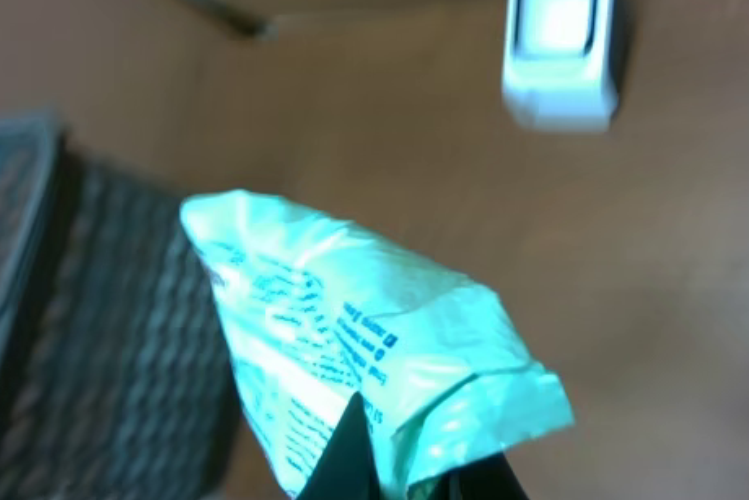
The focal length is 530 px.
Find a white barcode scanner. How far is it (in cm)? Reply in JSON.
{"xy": [567, 28], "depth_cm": 42.0}
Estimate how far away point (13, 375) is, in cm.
41.3
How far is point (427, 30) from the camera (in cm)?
61.4
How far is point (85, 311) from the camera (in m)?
0.463
